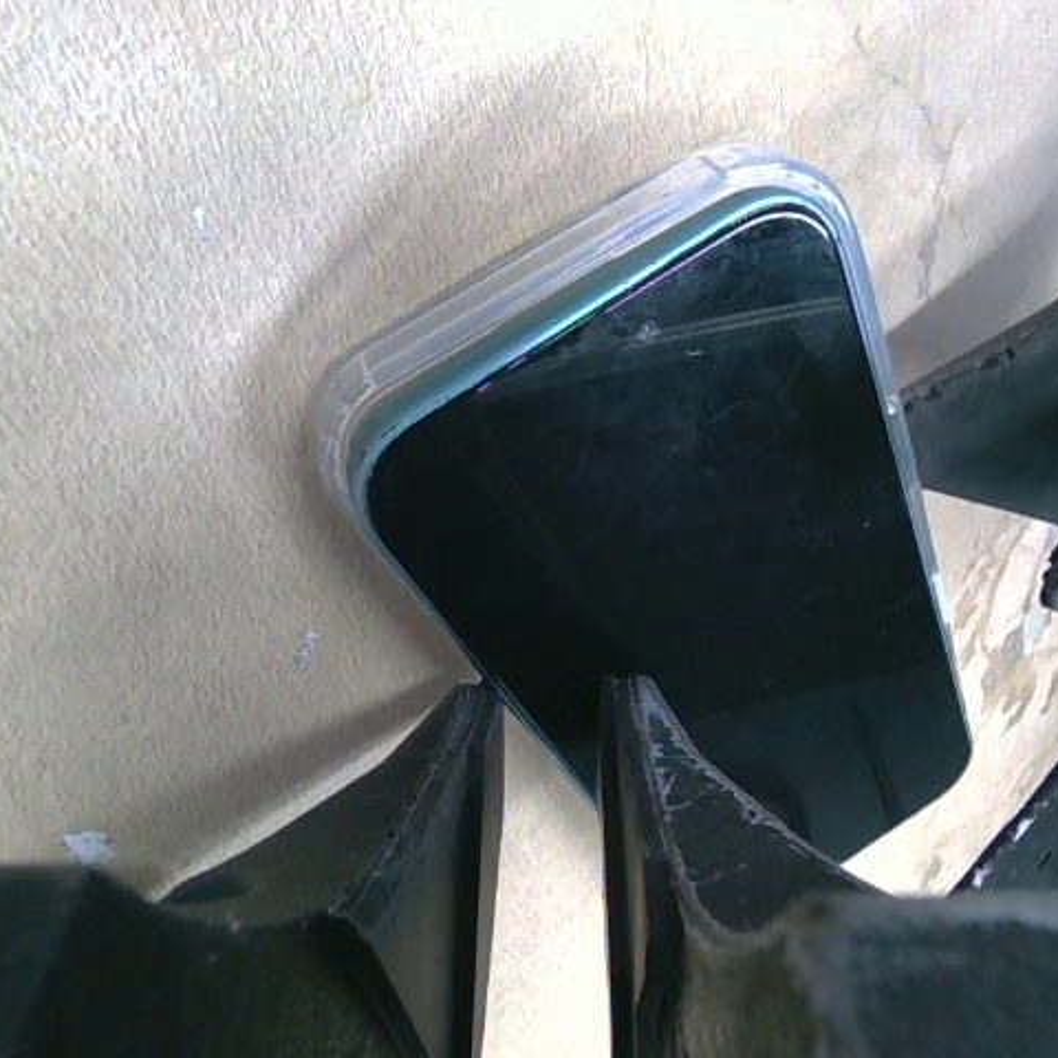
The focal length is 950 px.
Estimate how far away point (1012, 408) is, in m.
0.165
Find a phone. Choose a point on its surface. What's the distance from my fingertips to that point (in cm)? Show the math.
Where the fingertips would meet: pixel (557, 698), depth ≈ 14.8 cm
Phone: pixel (616, 457), depth ≈ 13.0 cm
Ahead = object depth − fingertip depth = 13.0 − 14.8 = -1.8 cm
Right of the fingertips ≈ 0.9 cm
Down from the fingertips ≈ -3.6 cm
Straight-line distance = √(ahead² + right² + down²) = √((-1.8)² + 0.9² + (-3.6)²) = 4.1 cm
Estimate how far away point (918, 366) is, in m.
0.214
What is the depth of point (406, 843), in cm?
8.2
